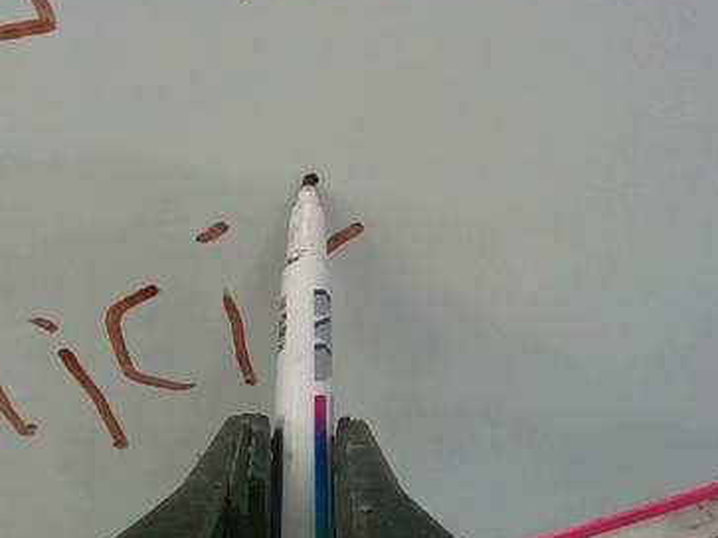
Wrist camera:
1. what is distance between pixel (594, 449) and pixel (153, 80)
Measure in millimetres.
~160 mm
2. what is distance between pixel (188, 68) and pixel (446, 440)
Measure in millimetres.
~122 mm
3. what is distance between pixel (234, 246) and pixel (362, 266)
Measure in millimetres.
~32 mm
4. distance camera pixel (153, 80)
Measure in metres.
~0.183 m
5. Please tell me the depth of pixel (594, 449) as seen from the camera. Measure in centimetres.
~25.0 cm
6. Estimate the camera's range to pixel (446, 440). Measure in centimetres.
~23.9 cm
